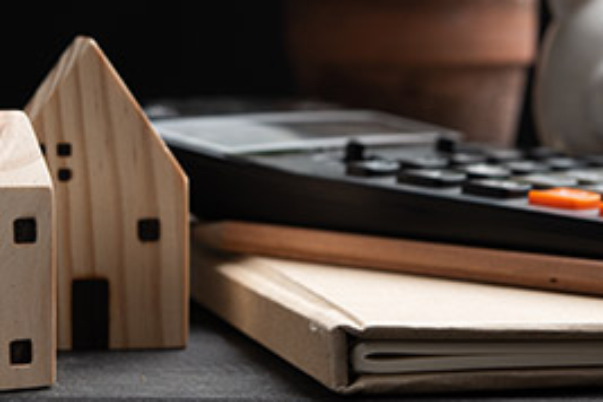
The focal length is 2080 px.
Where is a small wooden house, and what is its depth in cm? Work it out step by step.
Pixel: (111, 208)
Edge pixels: (80, 37), (141, 346)
Apparent span = √((141 − 80)² + (346 − 37)²) = 315 px
Physical span ≈ 7.0 cm
Distance from the camera = focal length × physical span ÷ apparent span = 2080 × 7.0 ÷ 315 = 46.2 cm
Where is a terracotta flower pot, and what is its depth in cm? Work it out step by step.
Pixel: (421, 53)
Edge pixels: (287, 39), (529, 64)
Apparent span = √((529 − 287)² + (64 − 39)²) = 243 px
Physical span ≈ 8.2 cm
Distance from the camera = focal length × physical span ÷ apparent span = 2080 × 8.2 ÷ 243 = 70.2 cm
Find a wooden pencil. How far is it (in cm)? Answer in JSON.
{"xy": [592, 276], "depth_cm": 45.6}
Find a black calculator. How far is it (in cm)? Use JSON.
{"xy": [509, 190], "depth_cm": 48.0}
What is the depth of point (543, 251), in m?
0.470
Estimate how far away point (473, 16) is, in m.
0.701
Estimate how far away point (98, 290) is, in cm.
46.1
